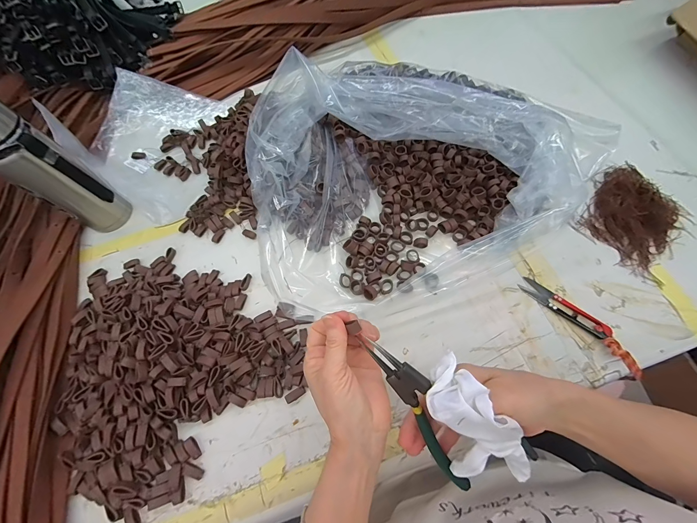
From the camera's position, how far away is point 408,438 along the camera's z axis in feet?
0.870

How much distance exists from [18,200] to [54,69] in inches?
11.36

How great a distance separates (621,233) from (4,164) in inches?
30.02

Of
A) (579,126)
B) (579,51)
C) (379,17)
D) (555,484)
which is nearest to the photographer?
(555,484)

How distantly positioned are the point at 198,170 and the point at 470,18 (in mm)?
608

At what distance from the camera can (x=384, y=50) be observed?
60.3 cm

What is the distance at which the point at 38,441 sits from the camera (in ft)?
1.076

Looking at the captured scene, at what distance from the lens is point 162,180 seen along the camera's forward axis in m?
0.500

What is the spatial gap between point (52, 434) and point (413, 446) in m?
0.405

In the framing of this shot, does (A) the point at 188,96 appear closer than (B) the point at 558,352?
No

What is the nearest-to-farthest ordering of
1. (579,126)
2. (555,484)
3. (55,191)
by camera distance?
(555,484) < (55,191) < (579,126)

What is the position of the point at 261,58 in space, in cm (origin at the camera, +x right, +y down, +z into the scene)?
(-16.9, -39.6, 57.6)

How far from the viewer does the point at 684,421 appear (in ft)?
0.856

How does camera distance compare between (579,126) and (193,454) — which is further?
(579,126)

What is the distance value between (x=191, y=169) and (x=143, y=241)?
14.4 cm

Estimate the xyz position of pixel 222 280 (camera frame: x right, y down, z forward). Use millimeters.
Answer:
(-177, 26, 416)

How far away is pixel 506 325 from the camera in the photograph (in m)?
0.363

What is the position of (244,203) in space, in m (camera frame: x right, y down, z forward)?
(-0.161, -0.089, 0.456)

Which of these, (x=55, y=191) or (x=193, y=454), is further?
(x=55, y=191)

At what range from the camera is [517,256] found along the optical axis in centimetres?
39.8

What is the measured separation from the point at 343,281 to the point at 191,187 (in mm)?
310

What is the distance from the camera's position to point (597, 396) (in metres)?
0.251

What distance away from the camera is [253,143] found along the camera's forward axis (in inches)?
14.50
